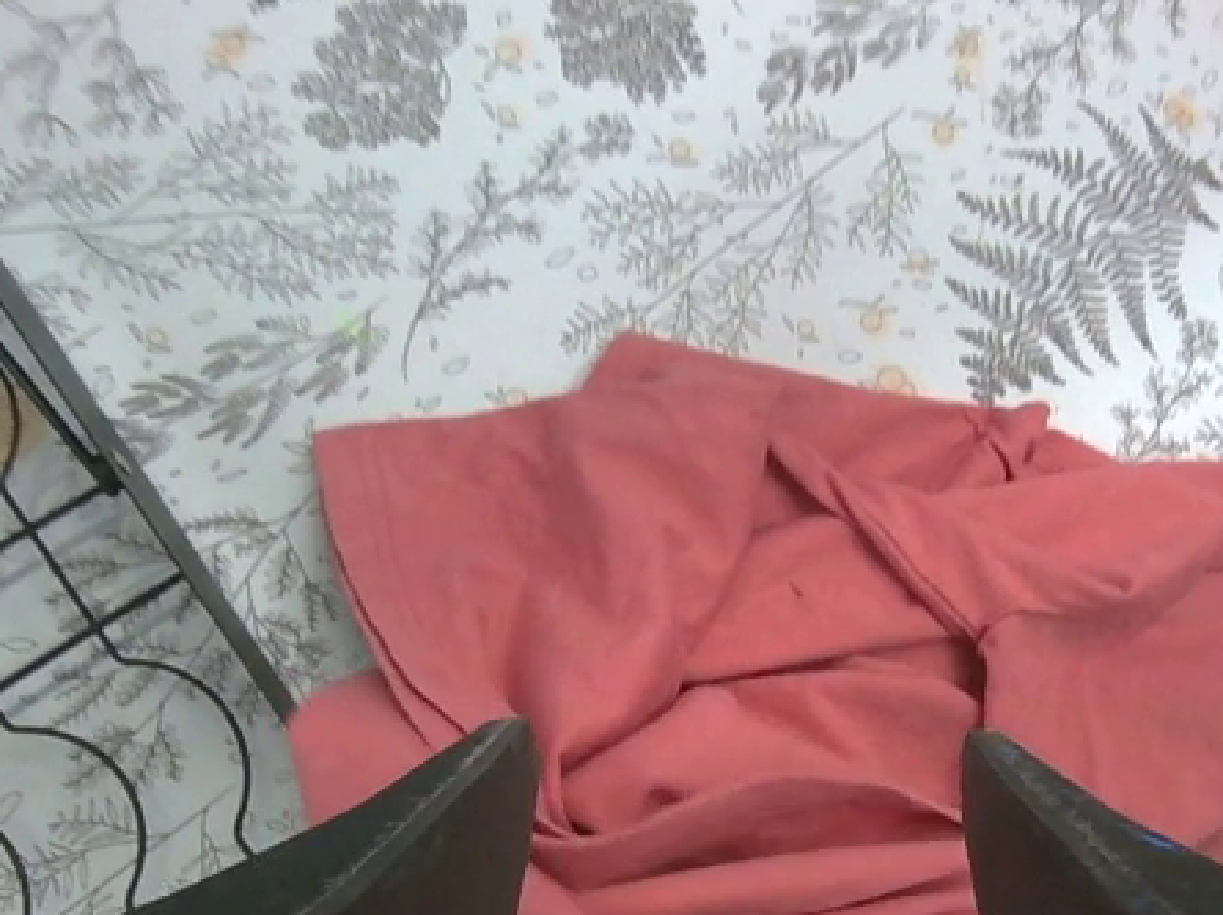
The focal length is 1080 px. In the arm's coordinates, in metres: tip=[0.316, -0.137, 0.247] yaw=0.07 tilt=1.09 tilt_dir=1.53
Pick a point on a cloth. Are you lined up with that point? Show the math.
Cloth: pixel (754, 589)
Spot straight below the gripper: (631, 793)
Gap right in the image ≈ 0.043 m
Gap up in the image ≈ 0.069 m
Image right, in the arm's axes = (cos(yaw), sin(yaw)) = (cos(0.07), sin(0.07)) = (0.998, 0.070)
Image up, in the arm's axes = (-sin(yaw), cos(yaw)) = (-0.070, 0.998)
Move = gap right × image right + gap up × image up = 0.043 × (0.998, 0.070) + 0.069 × (-0.070, 0.998) = (0.038, 0.072) m
Target = tip + move = (0.316, -0.137) + (0.038, 0.072) = (0.354, -0.065) m
Distance to move = √(0.038² + 0.072²) = 0.081 m
Lined up (within 0.02 m)? 0.081 ≥ 0.02, so no
